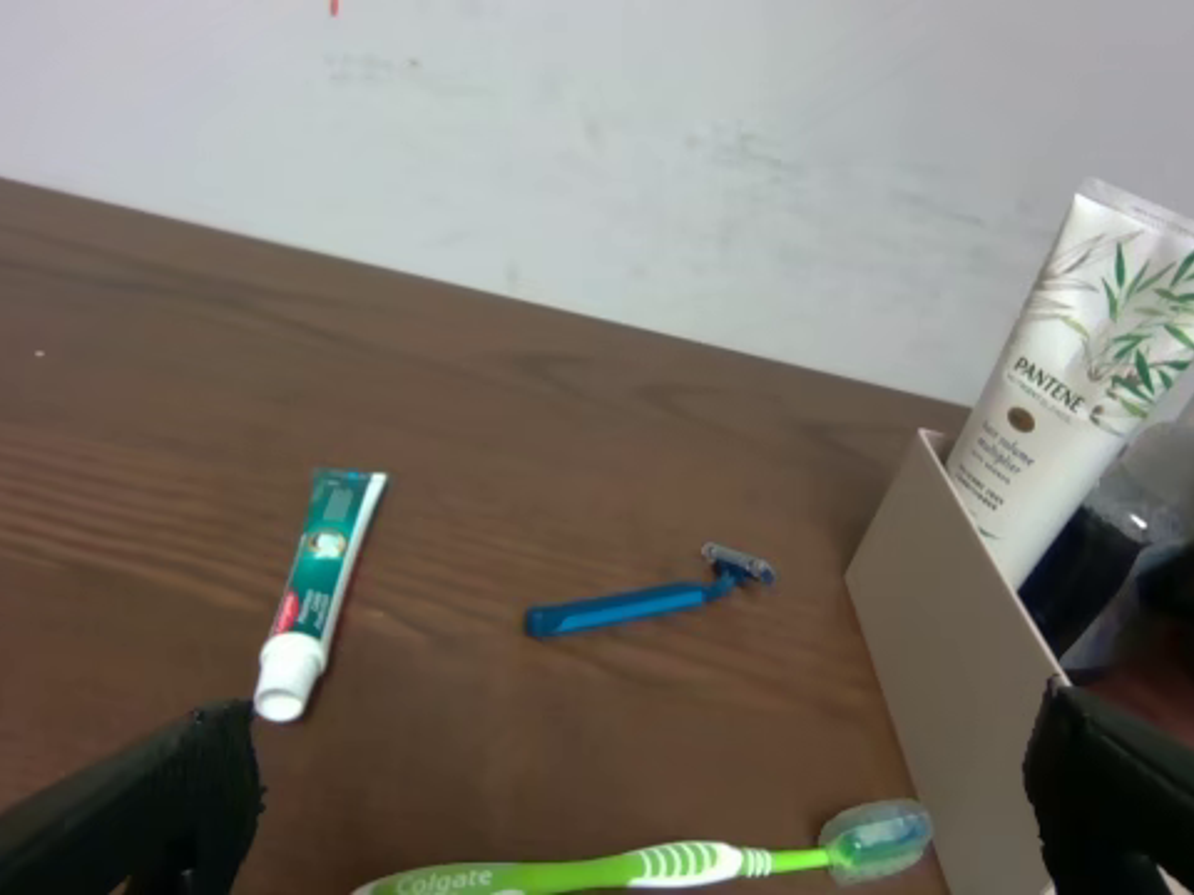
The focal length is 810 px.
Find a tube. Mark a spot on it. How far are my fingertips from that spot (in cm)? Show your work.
Where the fingertips would meet: at (619, 736), depth ≈ 9.5 cm
Tube: at (1145, 282), depth ≈ 27.6 cm
Forward = object depth - fingertip depth = 27.6 - 9.5 = 18.1 cm
Right of the fingertips ≈ 18.0 cm
Down from the fingertips ≈ -9.2 cm
Distance = sqrt(forward^2 + right^2 + down^2) = sqrt(18.1^2 + 18.0^2 + (-9.2)^2) = 27.1 cm
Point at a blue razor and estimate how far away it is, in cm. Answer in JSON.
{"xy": [558, 620], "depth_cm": 33.0}
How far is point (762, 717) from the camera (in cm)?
32.5
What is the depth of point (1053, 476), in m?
0.305
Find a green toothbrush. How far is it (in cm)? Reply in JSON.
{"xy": [879, 834], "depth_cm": 26.7}
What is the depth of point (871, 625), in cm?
37.4
